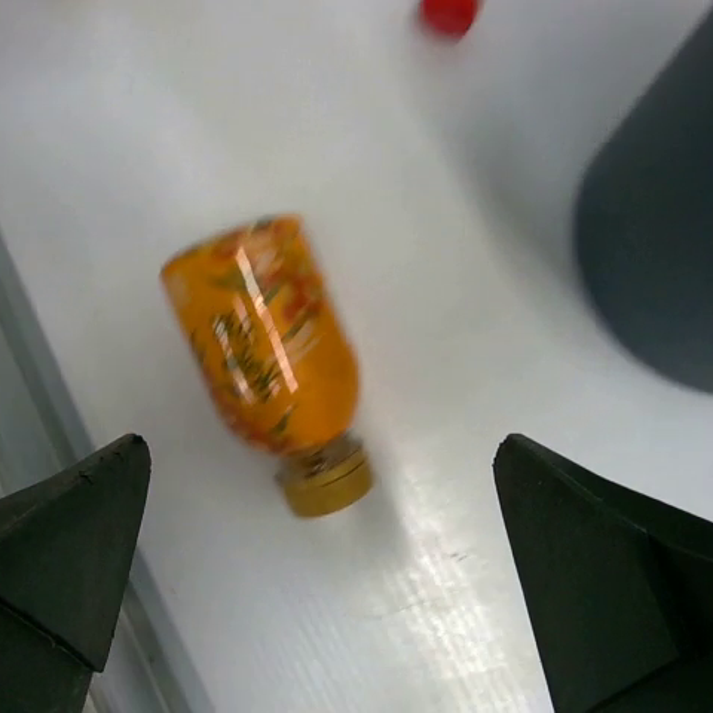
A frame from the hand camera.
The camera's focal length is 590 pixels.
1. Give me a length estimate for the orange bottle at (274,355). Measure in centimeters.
11.4
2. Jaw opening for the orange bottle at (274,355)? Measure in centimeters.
5.7
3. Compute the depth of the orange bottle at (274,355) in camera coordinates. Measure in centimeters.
21.4
